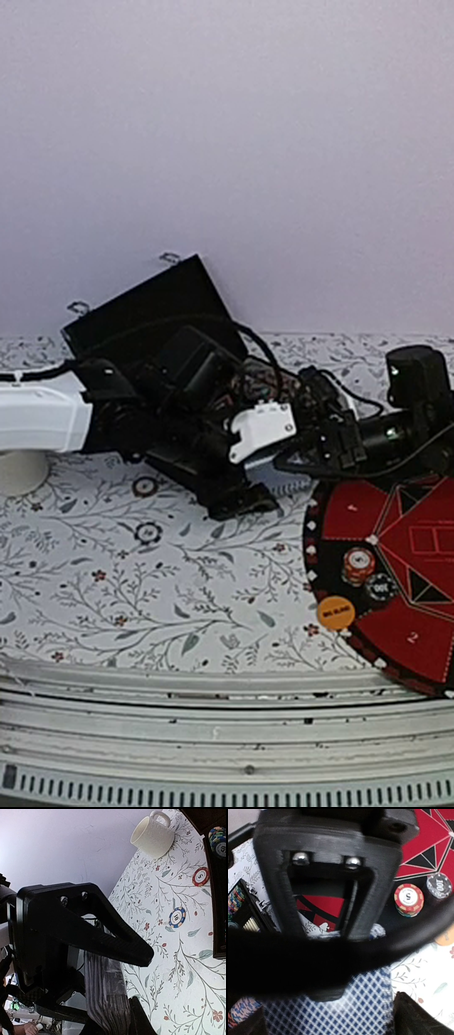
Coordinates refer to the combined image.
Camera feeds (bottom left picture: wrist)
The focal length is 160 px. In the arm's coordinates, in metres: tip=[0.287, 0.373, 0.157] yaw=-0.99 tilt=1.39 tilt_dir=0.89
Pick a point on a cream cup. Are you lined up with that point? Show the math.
Cream cup: pixel (152, 834)
Going straight down, the gripper lands at: (221, 1006)
Error right in the picture ≈ 0.051 m (measured parallel to the ground, though from here the point appears left of the landing spot)
Error up in the picture ≈ 0.366 m
Picture right, in the arm's axes = (cos(yaw), sin(yaw)) = (cos(-0.99), sin(-0.99)) = (0.549, -0.836)
Picture up, in the arm's axes = (-sin(yaw), cos(yaw)) = (0.836, 0.549)
Move = error right × picture right + error up × picture up = 0.051 × (0.549, -0.836) + 0.366 × (0.836, 0.549) = (0.334, 0.158) m
New position = tip + move = (0.287, 0.373) + (0.334, 0.158) = (0.621, 0.531) m
Length of the move = √(0.334² + 0.158²) = 0.369 m
Lined up (within 0.02 m)? 0.369 ≥ 0.02, so no
